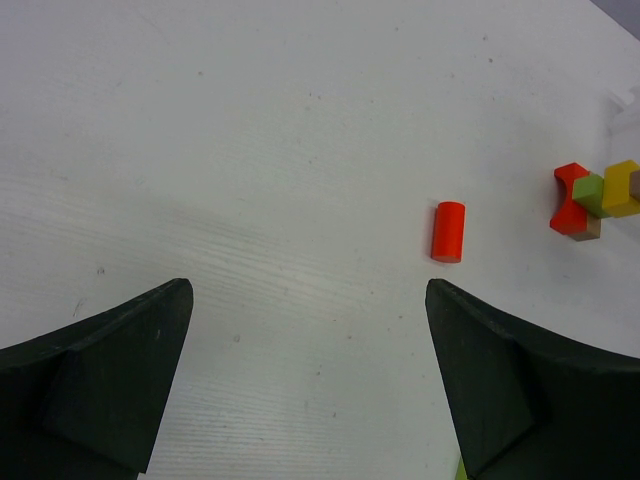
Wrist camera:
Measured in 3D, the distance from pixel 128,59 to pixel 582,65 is 22.1 inches.
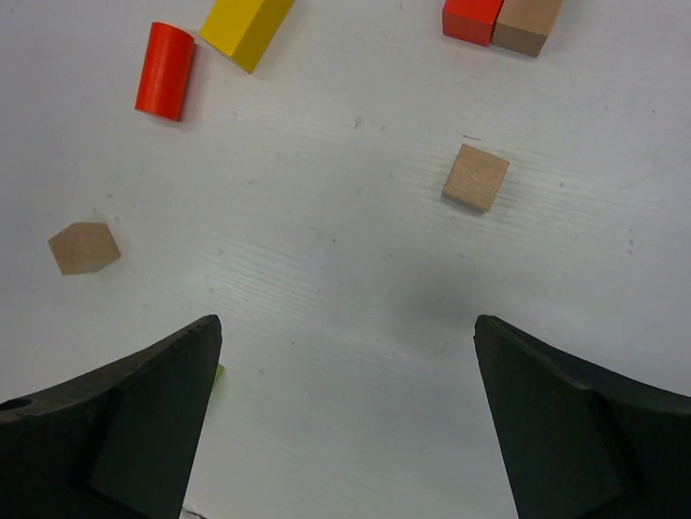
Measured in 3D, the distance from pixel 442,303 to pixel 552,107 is 4.5 inches.
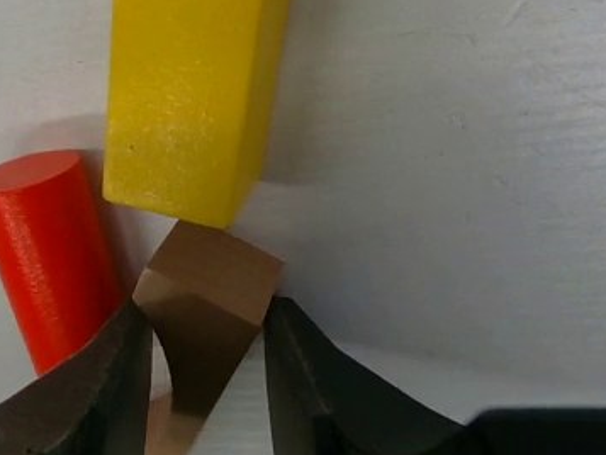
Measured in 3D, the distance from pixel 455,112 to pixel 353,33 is 0.9 inches.
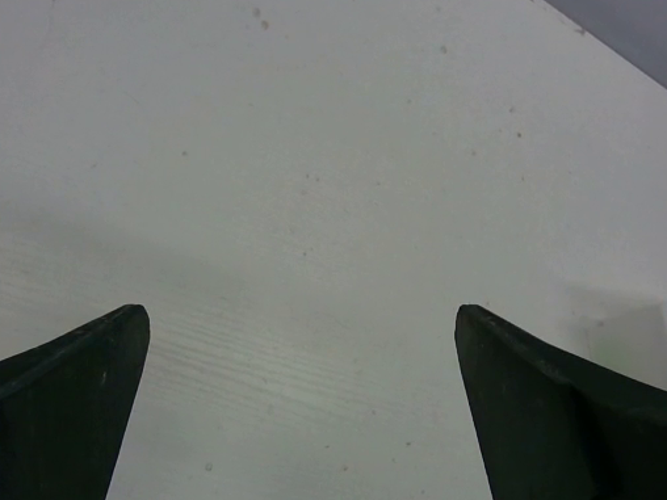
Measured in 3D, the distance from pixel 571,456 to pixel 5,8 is 14.1 inches.
